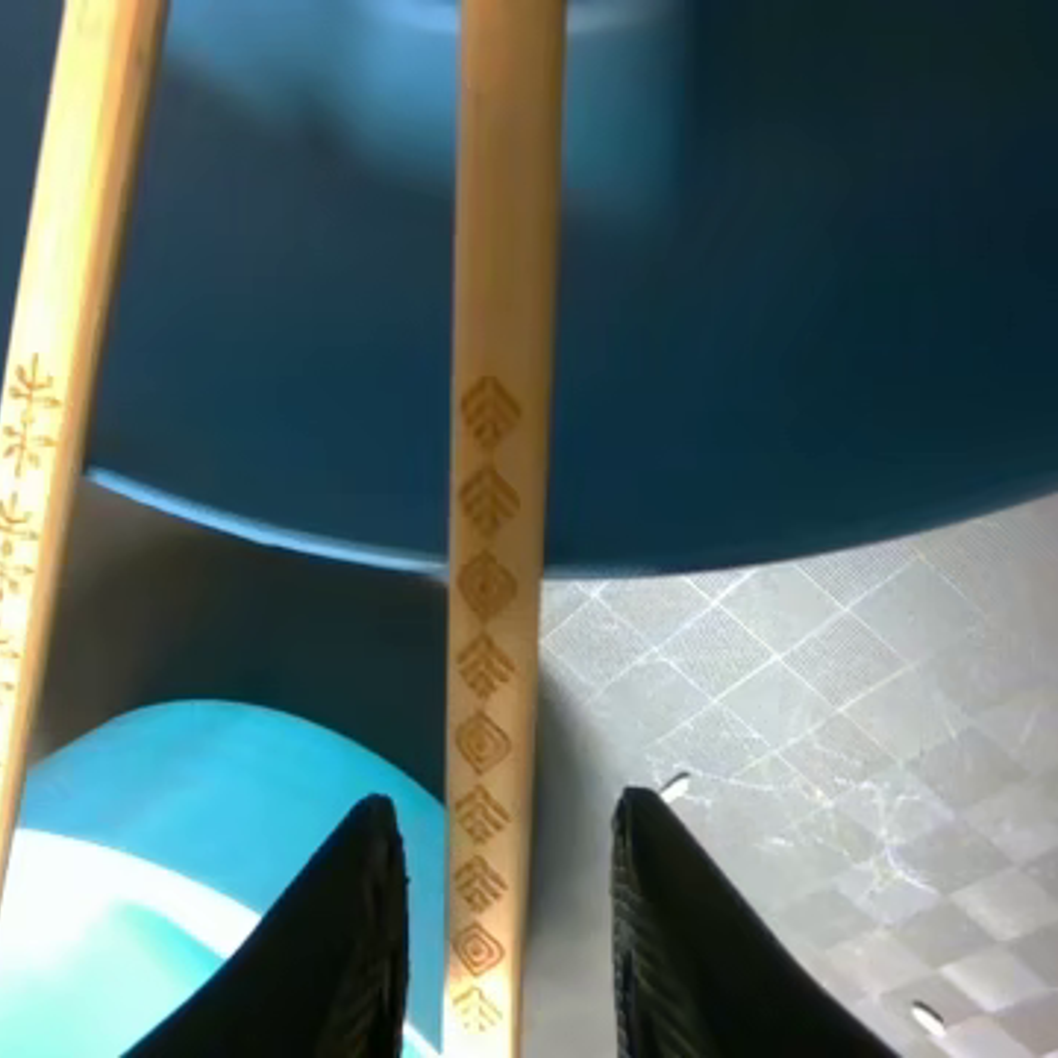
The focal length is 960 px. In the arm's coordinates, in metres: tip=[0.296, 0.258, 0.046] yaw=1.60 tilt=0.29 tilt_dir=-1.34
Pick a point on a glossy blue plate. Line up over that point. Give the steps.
Glossy blue plate: pixel (988, 236)
Going straight down, the gripper lands at: (485, 874)
Error right in the picture ≈ 0.037 m
Error up in the picture ≈ 0.060 m
Picture right, in the arm's axes = (cos(yaw), sin(yaw)) = (cos(1.60), sin(1.60)) = (-0.029, 1.000)
Picture up, in the arm's axes = (-sin(yaw), cos(yaw)) = (-1.000, -0.029)
Move = error right · picture right + error up · picture up = 0.037 · (-0.029, 1.000) + 0.060 · (-1.000, -0.029) = (-0.061, 0.035) m
Target = tip + move = (0.296, 0.258) + (-0.061, 0.035) = (0.235, 0.293) m
Distance to move = √((-0.061)² + 0.035²) = 0.070 m
Lined up before the move (within 0.02 m)? 0.070 ≥ 0.02, so no
